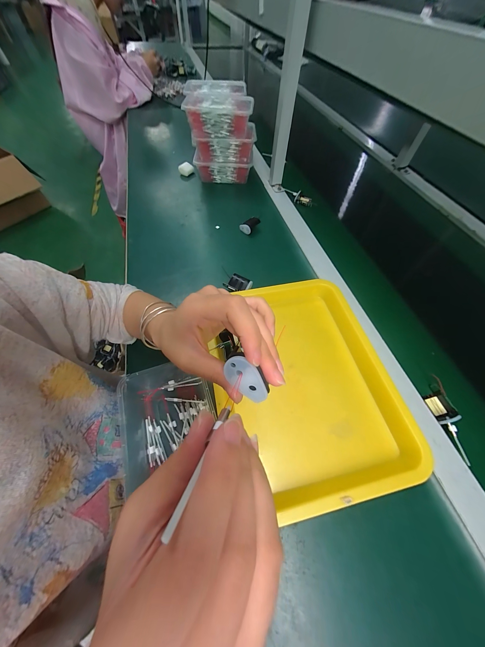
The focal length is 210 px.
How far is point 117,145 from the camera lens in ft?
3.28

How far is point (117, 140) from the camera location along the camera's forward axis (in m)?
0.99

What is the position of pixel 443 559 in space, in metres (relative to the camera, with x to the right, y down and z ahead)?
(0.231, 0.271, 0.244)

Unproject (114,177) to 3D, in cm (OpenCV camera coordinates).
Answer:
(-69.0, -78.3, 114.1)

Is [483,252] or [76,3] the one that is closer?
[483,252]

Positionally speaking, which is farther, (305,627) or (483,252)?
(483,252)

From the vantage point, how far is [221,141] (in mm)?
540

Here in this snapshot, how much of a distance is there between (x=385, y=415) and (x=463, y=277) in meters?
0.56

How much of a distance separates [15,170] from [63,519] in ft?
7.29

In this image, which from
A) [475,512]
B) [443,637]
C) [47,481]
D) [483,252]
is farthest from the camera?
[483,252]

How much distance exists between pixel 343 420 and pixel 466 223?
66.0cm

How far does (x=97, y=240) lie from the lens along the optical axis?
5.481ft

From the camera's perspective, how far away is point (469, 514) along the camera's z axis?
10.19 inches

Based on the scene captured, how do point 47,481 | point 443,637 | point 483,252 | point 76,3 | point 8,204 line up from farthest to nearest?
1. point 8,204
2. point 76,3
3. point 483,252
4. point 443,637
5. point 47,481

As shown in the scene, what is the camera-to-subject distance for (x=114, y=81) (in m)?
0.83

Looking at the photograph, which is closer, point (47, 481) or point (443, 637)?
point (47, 481)

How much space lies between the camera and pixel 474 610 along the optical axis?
0.735 feet

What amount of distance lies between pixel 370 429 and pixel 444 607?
17.4 cm

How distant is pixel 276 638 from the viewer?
0.702ft

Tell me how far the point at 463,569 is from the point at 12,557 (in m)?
0.44

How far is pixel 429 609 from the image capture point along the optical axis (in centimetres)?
22.5

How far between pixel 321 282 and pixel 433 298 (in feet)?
1.69

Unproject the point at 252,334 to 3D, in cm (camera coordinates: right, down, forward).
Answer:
(0.6, 0.7, 12.7)
